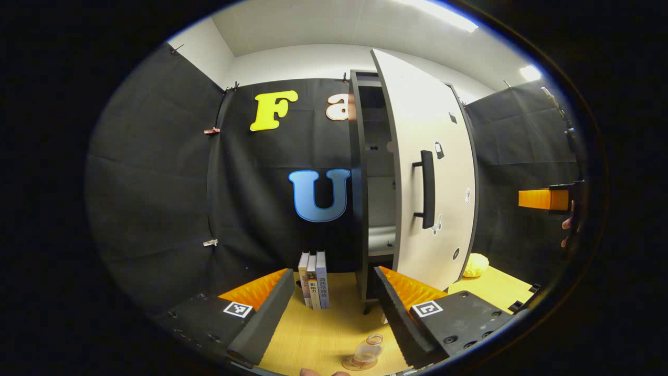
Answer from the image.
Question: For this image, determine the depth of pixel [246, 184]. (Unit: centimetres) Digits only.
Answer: 84.3

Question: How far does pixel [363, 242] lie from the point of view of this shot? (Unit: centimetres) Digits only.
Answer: 40.7

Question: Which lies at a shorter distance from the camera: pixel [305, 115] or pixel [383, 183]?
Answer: pixel [383, 183]

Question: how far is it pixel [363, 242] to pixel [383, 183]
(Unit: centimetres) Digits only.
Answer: 38.4

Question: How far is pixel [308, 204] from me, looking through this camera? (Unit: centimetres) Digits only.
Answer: 86.3

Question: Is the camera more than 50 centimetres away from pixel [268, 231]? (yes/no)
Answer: yes

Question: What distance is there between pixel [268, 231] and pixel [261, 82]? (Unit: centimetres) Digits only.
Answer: 110.5

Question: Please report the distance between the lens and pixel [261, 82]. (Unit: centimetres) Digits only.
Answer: 85.8

